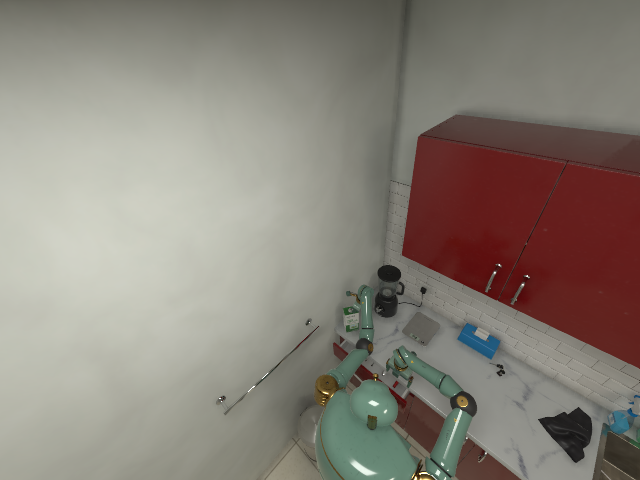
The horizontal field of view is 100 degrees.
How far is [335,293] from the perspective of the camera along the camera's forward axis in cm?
167.8

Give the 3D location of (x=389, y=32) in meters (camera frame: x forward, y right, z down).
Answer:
(1.121, 0.288, -0.859)

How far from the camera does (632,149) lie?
2.552ft

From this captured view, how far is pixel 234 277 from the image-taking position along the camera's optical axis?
3.417 feet

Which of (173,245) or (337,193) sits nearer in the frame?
(173,245)

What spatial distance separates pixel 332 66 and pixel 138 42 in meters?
0.623

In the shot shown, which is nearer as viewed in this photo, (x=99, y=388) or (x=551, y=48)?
(x=99, y=388)

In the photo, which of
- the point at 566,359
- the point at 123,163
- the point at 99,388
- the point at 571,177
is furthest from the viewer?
the point at 566,359

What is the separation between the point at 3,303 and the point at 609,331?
5.484 feet

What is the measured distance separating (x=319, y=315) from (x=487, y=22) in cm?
153.5

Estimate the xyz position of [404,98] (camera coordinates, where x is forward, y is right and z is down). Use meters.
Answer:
(1.320, 0.412, -0.690)

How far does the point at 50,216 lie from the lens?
0.595m

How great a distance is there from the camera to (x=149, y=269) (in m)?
0.796

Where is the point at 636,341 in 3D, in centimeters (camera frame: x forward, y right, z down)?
(84.2, 98.5, 31.6)

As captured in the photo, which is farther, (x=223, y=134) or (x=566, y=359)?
(x=566, y=359)

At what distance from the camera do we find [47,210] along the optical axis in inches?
23.12

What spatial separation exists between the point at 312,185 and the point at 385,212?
737 mm

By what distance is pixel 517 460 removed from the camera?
1.241 m

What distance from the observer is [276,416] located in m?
1.762

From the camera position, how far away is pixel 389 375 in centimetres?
172.7

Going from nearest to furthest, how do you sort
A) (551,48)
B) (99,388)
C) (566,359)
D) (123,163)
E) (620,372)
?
(123,163), (99,388), (551,48), (620,372), (566,359)

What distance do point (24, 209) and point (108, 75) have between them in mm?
330

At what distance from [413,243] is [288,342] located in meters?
0.862
